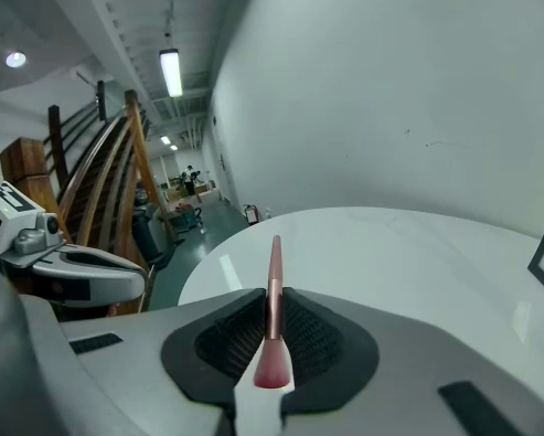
[request] How far back from the lens is the point at (196, 160)? Round it. Write numbers in words.
[reply] Four hundred forty-eight centimetres.
[request] Estimate how far from the lens the point at (146, 80) is. Round it. Write numbers in words.
[reply] One hundred seventy-five centimetres.
[request] Guess how far the point at (333, 269) is from the lens. Round it. Write numbers in words.
[reply] Twenty-eight centimetres.
